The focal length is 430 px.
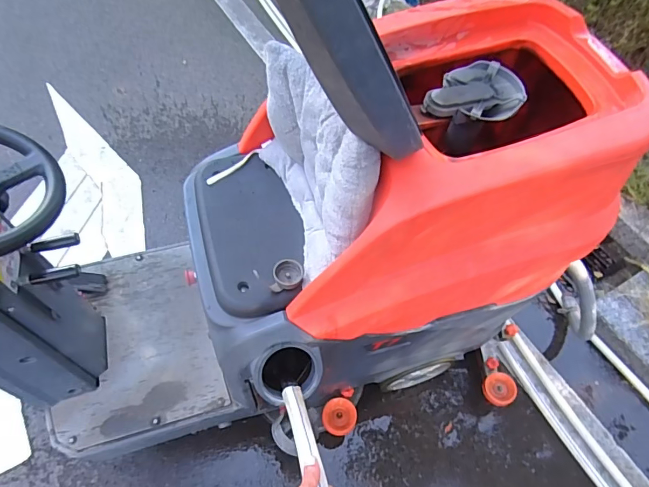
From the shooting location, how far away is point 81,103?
2.117 metres

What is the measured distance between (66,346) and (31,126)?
149.7cm

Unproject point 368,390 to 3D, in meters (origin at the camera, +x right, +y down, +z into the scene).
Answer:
(0.147, 0.487, 1.430)

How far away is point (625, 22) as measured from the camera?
83.67 inches

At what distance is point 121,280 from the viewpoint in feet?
4.097

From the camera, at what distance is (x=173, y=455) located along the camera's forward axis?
4.177 ft

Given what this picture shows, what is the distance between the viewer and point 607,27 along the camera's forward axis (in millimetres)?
2185

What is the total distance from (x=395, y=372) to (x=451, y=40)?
853mm

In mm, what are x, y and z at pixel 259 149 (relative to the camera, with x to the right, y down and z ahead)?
(-150, -217, 995)

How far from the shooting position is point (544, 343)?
157.8 centimetres

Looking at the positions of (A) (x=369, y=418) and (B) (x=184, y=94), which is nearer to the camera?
(A) (x=369, y=418)

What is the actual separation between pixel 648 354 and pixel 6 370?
6.028ft

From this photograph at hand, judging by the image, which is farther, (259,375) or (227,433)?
(227,433)

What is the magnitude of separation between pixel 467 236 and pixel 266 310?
1.272ft

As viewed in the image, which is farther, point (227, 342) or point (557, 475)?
point (557, 475)

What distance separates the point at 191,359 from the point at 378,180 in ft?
2.471

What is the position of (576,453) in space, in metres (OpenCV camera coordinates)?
(0.778, 0.650, 1.331)

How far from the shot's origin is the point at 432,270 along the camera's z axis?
79.3 cm

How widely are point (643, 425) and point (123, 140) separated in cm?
233.3

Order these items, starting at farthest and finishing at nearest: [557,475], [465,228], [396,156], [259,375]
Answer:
1. [557,475]
2. [259,375]
3. [465,228]
4. [396,156]

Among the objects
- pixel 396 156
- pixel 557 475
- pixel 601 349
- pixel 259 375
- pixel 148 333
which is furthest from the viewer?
pixel 601 349

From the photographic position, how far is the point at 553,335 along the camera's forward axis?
5.263ft

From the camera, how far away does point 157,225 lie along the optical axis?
1769 mm
